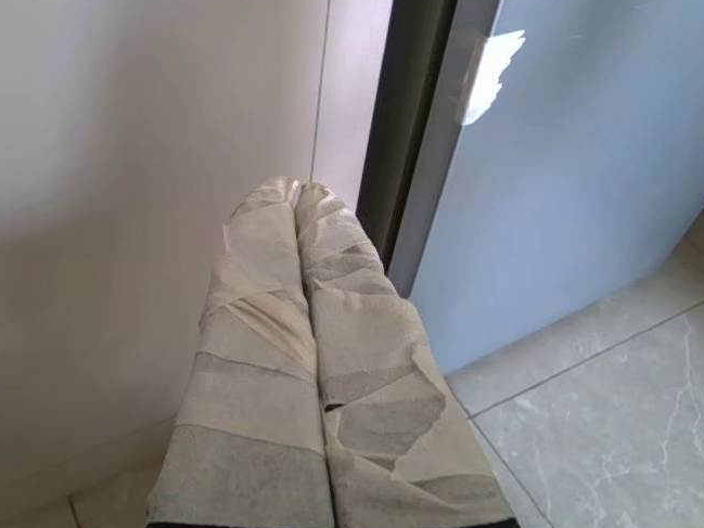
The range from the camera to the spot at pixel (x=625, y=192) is 97.2 cm.
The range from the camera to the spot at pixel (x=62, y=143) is 48.1 cm.
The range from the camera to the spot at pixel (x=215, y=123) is 56.9 cm.
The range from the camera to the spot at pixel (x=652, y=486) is 110.6 cm.
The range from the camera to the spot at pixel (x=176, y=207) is 61.5 cm.
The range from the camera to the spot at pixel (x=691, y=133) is 94.7 cm.
